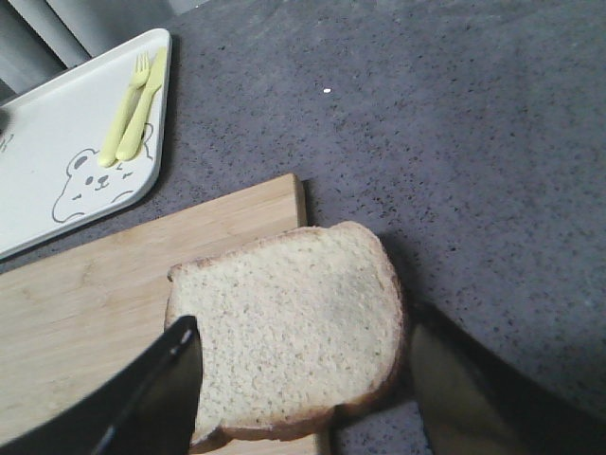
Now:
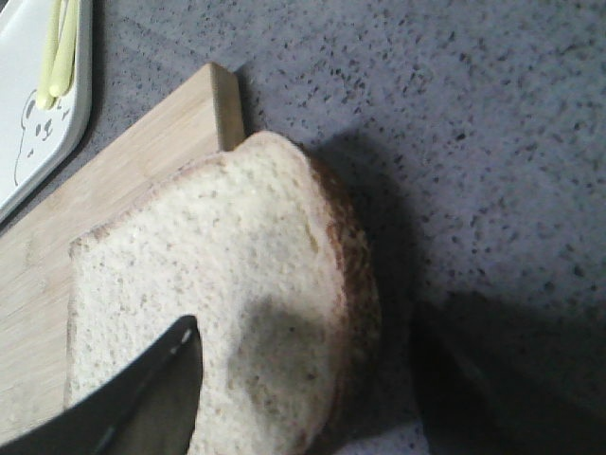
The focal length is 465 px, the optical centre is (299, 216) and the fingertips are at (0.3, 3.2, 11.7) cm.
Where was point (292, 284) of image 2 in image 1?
[367, 305]
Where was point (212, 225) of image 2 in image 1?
[309, 267]
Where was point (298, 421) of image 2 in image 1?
[369, 376]
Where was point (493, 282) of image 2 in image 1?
[467, 325]
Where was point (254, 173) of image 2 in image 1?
[341, 243]
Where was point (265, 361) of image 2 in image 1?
[347, 345]
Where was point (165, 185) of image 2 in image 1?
[270, 239]
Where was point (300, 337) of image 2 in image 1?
[371, 333]
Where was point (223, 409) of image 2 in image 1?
[315, 372]
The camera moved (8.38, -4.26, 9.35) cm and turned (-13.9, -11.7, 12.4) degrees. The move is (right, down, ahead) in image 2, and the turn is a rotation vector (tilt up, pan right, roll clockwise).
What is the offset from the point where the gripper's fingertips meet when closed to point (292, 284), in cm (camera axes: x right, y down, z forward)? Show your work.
In image 1: (367, 305)
Lens distortion: small
Without the rotation = (367, 305) rotated by (13.9, 11.7, -12.4) degrees = (473, 165)
Disparity in x = 473 - 292 = 181 px
Pixels from centre = 473 - 299 = 174 px
Depth = (focal length · move right - pixels from centre · move ahead) / disparity = (465 · 8.38 - 174 · 9.35) / 181 = (3896.7 - 1626.9) / 181 = 2269.8 / 181 = 12.5 cm
Right of the camera = (x - centre x) · depth / focal length = (292 - 299) · 12.5 / 465 = -0.2 cm
Down from the camera = (y - centre y) · depth / focal length = (284 - 216) · 12.5 / 465 = 1.8 cm
From the fingertips = (right, down, depth) - fingertips = (-0.2, 1.8, 12.5) - (0.3, 3.2, 11.7) = (-0.5, -1.4, 0.8) cm
Is that point where the fingertips would close? maybe
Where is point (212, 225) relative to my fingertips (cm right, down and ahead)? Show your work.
In image 1: (309, 267)
Lens distortion: small
Without the rotation = (309, 267) rotated by (13.9, 11.7, -12.4) degrees = (404, 140)
Disparity in x = 404 - 212 = 192 px
Pixels from centre = 404 - 299 = 105 px
Depth = (focal length · move right - pixels from centre · move ahead) / disparity = (465 · 8.38 - 105 · 9.35) / 192 = (3896.7 - 981.75) / 192 = 2914.95 / 192 = 15.2 cm
Right of the camera = (x - centre x) · depth / focal length = (212 - 299) · 15.2 / 465 = -2.8 cm
Down from the camera = (y - centre y) · depth / focal length = (225 - 216) · 15.2 / 465 = 0.3 cm
From the fingertips = (right, down, depth) - fingertips = (-2.8, 0.3, 15.2) - (0.3, 3.2, 11.7) = (-3.1, -2.9, 3.5) cm
Is that point where the fingertips would close? no
